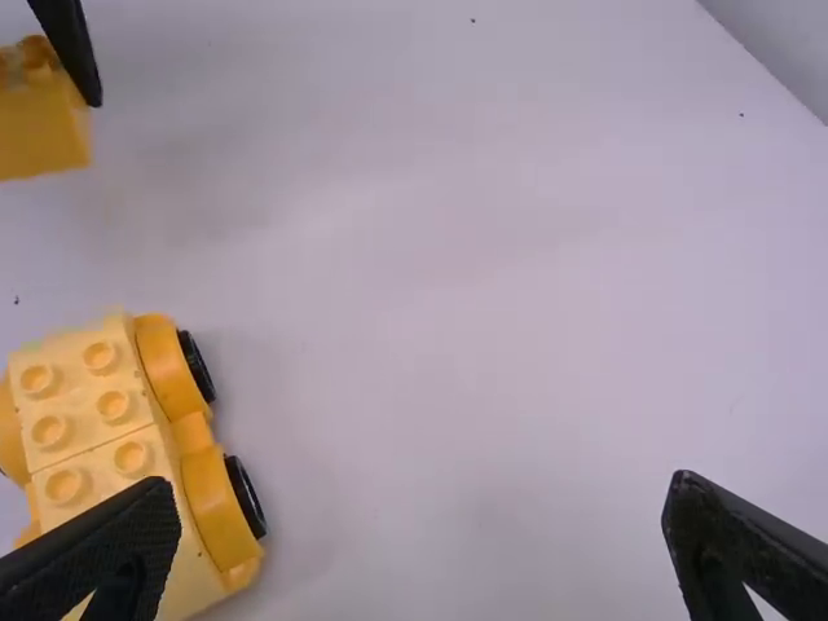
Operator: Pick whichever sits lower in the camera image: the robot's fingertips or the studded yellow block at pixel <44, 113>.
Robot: The robot's fingertips
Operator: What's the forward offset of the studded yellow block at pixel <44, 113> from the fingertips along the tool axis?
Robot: 4.0 inches
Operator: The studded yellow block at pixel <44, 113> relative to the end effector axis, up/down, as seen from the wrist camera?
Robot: Up by 2.4 inches
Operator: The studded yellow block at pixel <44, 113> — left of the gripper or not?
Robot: Yes
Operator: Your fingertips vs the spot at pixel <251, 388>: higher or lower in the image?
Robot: Lower
